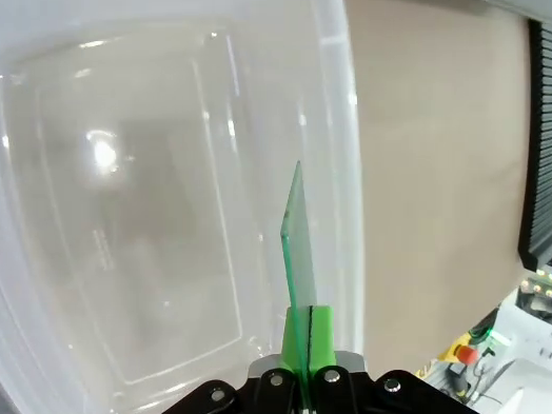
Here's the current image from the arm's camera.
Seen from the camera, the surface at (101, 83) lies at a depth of 22 centimeters.
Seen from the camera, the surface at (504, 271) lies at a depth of 59 centimeters.
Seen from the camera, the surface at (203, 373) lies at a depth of 31 centimeters.
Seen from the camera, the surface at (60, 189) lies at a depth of 22 centimeters.
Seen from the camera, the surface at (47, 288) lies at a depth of 23 centimeters.
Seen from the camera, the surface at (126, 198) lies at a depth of 25 centimeters.
